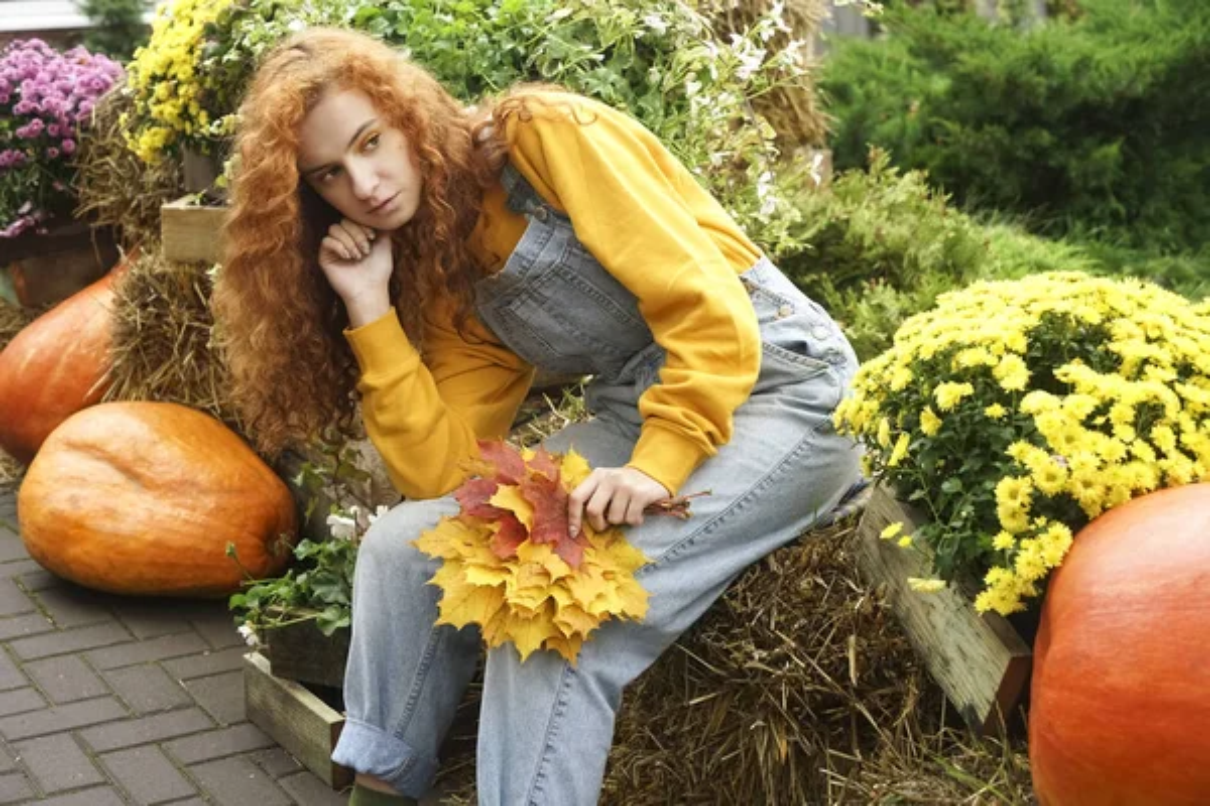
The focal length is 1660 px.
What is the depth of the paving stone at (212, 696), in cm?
376.4
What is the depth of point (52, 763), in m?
3.440
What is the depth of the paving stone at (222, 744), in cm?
353.9
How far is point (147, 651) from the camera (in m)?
3.961
